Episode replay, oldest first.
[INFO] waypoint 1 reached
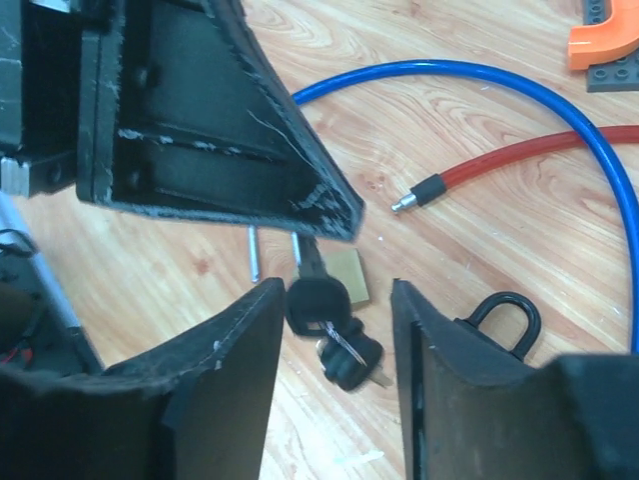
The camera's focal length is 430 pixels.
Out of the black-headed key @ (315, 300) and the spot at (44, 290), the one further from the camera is the spot at (44, 290).
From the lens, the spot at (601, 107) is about 33.5 centimetres away.
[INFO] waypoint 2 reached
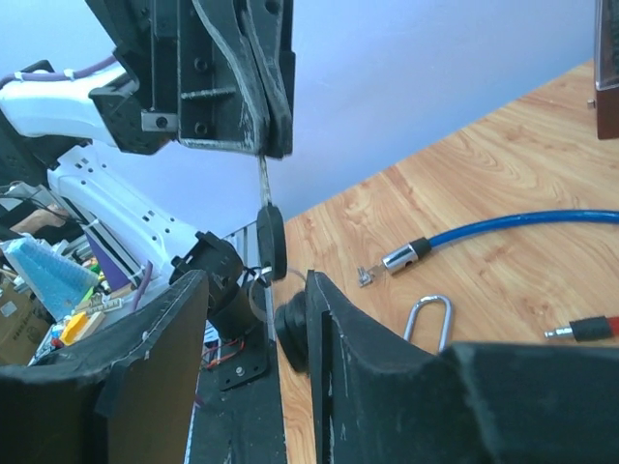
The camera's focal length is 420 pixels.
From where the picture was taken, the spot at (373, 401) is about 4.8 centimetres away.
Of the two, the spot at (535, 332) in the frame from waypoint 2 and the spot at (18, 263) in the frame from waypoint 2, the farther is the spot at (18, 263) in the frame from waypoint 2.
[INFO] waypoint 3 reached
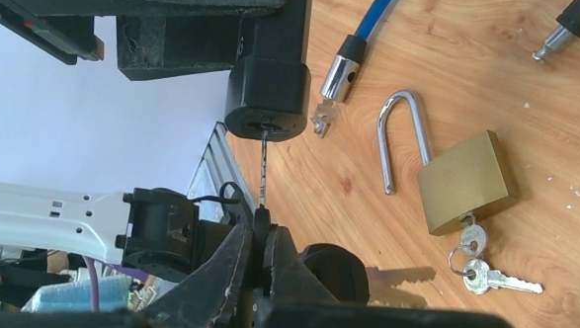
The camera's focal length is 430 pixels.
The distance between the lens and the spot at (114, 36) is 62.8 centimetres.
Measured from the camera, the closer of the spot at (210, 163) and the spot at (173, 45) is the spot at (173, 45).
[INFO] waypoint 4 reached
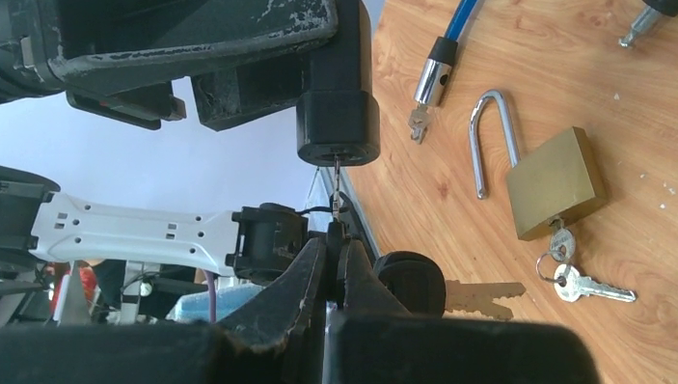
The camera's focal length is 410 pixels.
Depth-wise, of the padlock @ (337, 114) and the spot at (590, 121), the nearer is the padlock @ (337, 114).
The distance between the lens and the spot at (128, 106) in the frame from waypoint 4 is 15.2 centimetres.
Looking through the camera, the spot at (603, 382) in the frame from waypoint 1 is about 3.1 centimetres away.
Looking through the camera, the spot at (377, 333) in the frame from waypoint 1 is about 31.2 centimetres away.
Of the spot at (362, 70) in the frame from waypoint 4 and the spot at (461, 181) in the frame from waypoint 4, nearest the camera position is the spot at (362, 70) in the frame from waypoint 4.
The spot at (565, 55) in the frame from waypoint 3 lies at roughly 23.7 centimetres from the camera.
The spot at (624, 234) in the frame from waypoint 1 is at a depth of 28.5 centimetres.
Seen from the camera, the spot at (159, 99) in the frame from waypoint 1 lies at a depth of 13.1 centimetres.
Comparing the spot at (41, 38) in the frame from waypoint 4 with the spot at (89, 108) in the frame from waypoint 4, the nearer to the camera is the spot at (41, 38) in the frame from waypoint 4.
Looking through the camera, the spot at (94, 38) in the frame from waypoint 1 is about 11.2 centimetres away.
